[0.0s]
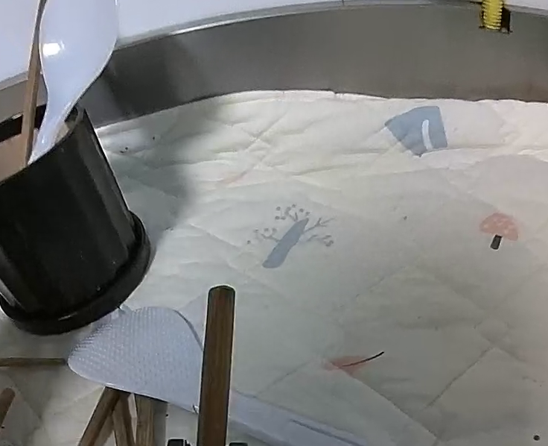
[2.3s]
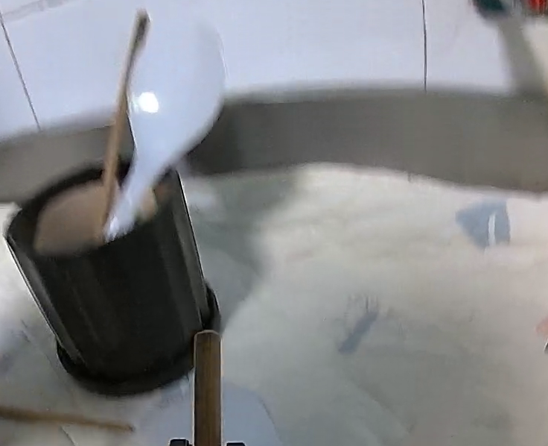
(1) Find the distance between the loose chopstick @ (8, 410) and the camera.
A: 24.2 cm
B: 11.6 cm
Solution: A
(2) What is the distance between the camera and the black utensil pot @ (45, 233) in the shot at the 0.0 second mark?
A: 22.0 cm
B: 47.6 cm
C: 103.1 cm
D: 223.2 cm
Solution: A
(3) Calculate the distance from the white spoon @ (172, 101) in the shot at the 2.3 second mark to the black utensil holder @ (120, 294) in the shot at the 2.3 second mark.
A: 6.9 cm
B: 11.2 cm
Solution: B
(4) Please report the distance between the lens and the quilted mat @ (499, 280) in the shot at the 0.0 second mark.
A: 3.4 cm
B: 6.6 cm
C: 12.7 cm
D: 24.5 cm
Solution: D
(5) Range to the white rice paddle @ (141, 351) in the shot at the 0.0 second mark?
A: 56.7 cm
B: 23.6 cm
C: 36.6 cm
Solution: B
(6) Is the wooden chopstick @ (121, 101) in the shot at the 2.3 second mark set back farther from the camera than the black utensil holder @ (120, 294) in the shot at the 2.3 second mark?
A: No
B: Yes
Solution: B
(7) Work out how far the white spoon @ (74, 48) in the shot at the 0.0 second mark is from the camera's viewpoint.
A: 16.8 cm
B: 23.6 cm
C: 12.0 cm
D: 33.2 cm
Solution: B
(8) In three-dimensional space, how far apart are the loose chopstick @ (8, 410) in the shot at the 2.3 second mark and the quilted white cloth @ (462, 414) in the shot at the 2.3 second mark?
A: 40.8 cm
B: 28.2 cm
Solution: B
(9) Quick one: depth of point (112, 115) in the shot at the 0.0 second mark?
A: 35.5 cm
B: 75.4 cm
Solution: A
